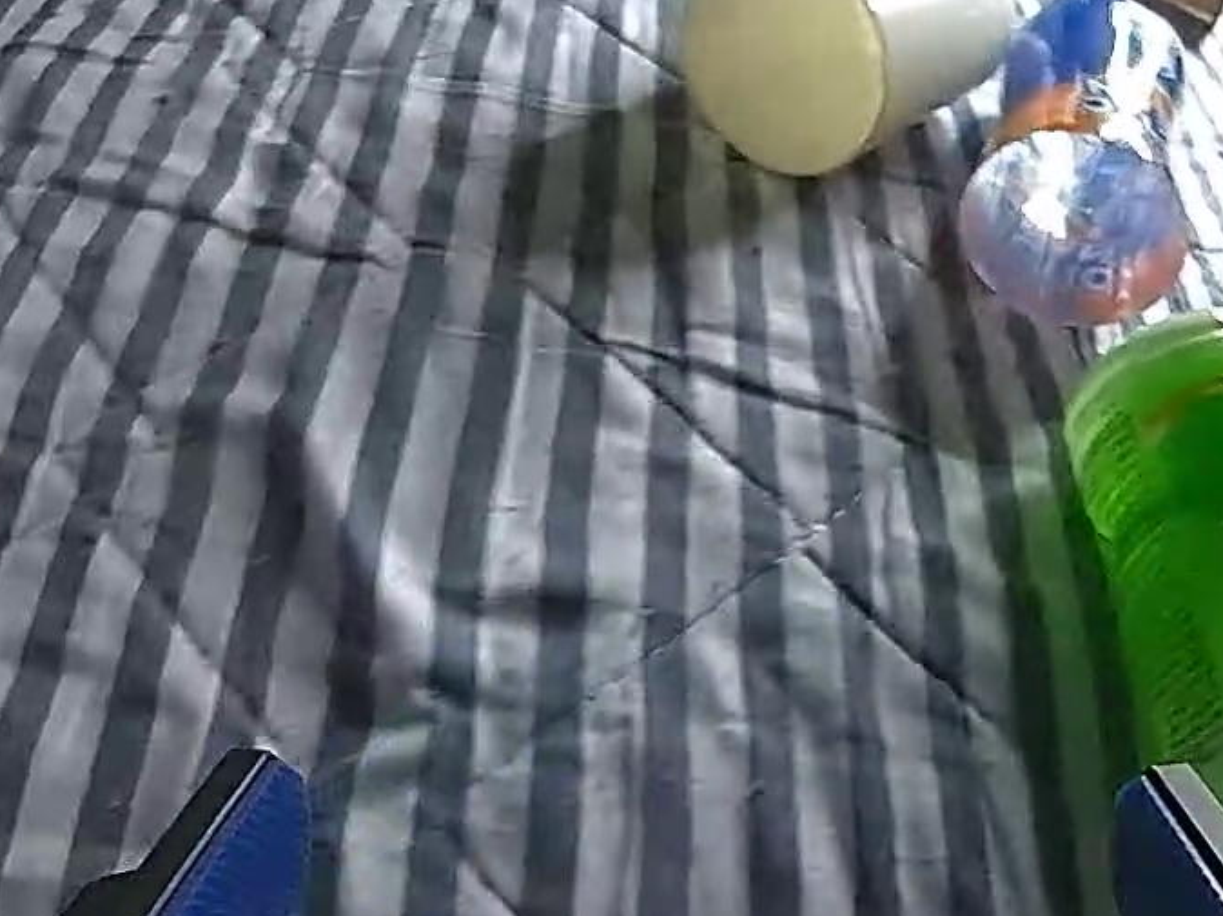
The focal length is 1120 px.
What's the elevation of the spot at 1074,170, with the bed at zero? around 4.7 centimeters
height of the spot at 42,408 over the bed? around 0.0 centimeters
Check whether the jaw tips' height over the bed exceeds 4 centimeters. yes
